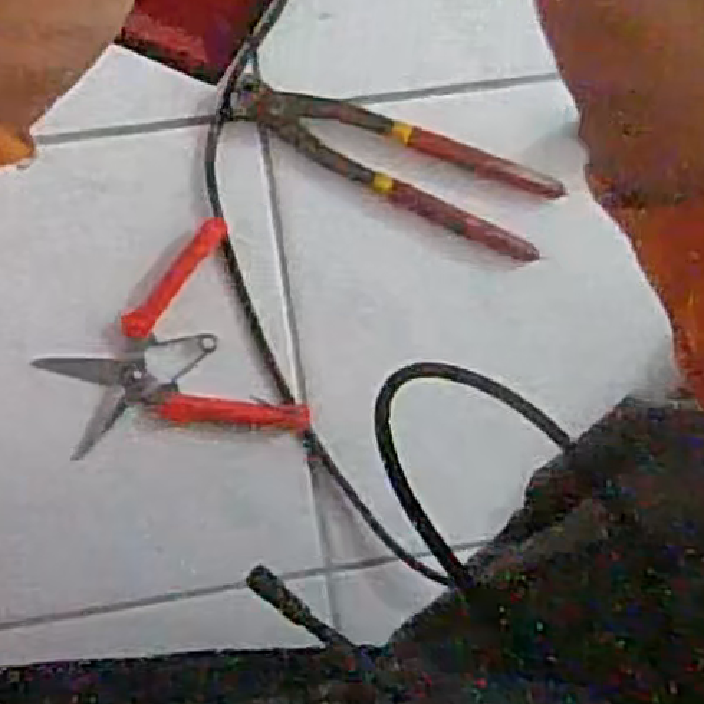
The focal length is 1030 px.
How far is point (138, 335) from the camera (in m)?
0.654
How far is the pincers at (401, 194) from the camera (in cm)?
66.8
